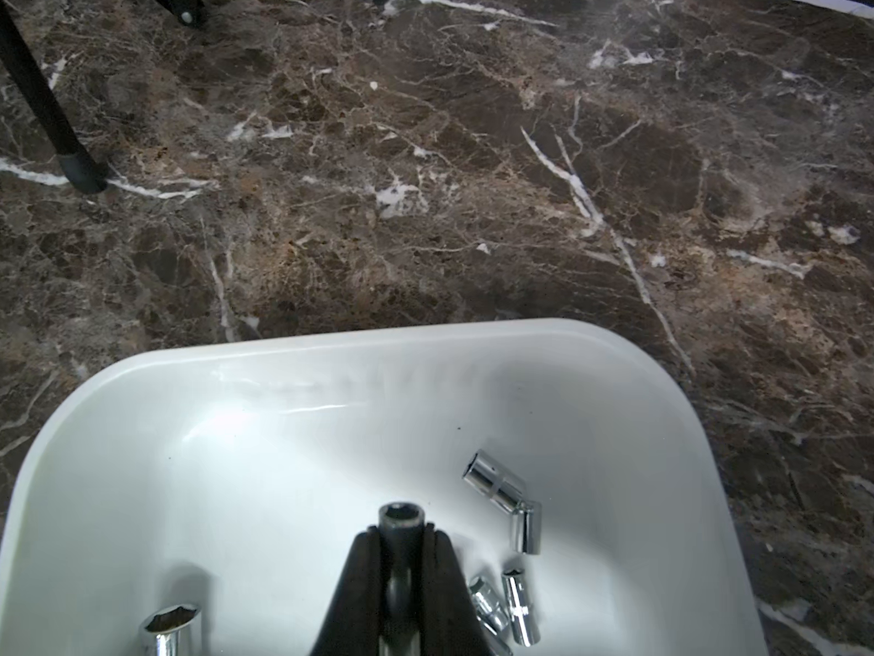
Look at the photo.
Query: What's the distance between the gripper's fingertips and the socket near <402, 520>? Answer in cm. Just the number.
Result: 1.2
